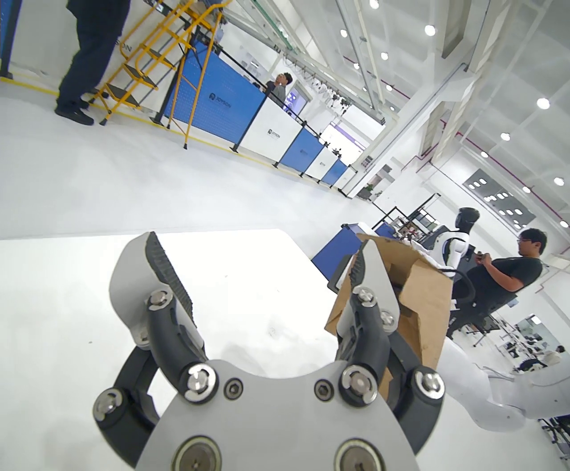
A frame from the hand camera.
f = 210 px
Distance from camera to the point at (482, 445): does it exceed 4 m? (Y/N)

N.

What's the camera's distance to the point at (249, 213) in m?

2.39 m.

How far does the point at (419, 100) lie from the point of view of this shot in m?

4.28 m.

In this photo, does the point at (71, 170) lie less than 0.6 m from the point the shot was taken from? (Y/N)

N.

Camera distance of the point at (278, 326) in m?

0.50 m.

